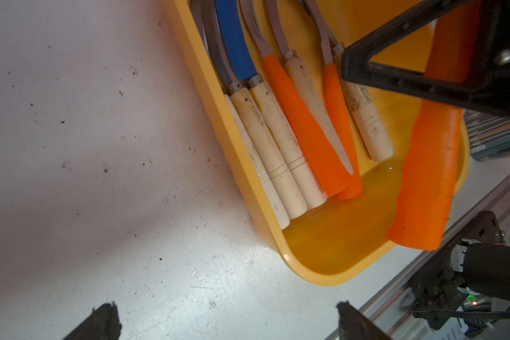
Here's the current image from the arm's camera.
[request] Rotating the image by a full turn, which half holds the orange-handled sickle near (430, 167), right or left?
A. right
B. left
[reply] A. right
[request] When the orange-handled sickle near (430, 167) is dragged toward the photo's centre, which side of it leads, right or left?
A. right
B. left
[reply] B. left
